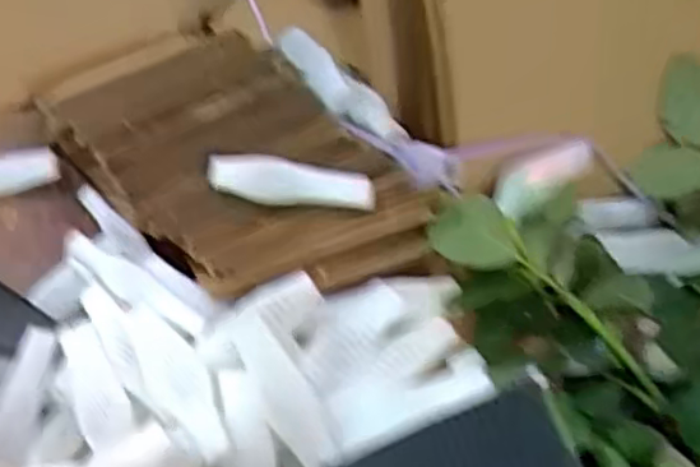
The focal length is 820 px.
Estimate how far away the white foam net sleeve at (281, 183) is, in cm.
46.6
